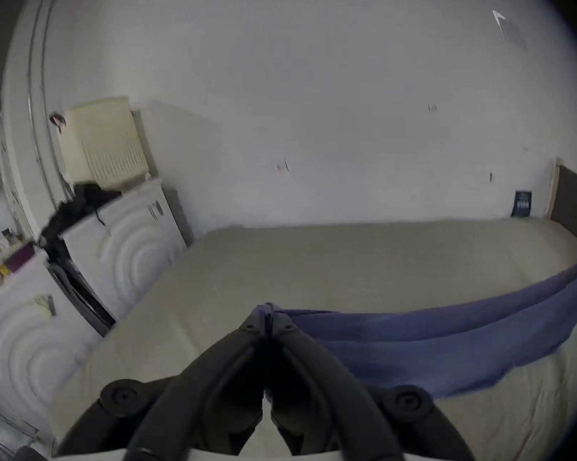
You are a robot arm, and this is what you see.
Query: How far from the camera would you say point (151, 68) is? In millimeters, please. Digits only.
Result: 658
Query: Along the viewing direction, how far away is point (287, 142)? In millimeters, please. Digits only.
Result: 748
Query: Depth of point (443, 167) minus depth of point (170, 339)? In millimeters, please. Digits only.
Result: 157
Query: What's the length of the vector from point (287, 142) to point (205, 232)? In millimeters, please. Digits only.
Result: 650
